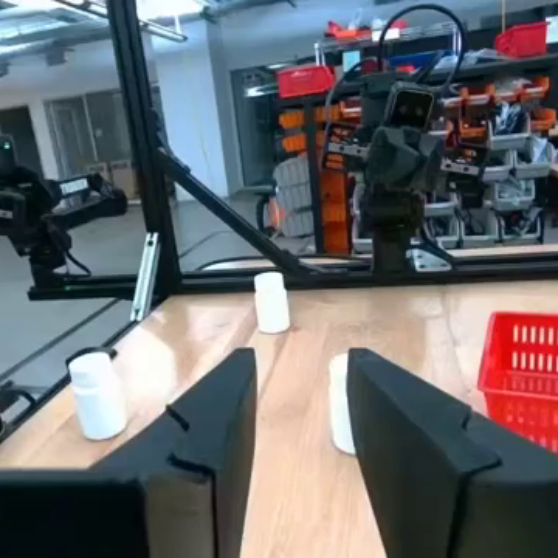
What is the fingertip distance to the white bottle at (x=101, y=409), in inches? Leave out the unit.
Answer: 15.0
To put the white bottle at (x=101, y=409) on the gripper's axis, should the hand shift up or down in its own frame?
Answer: down
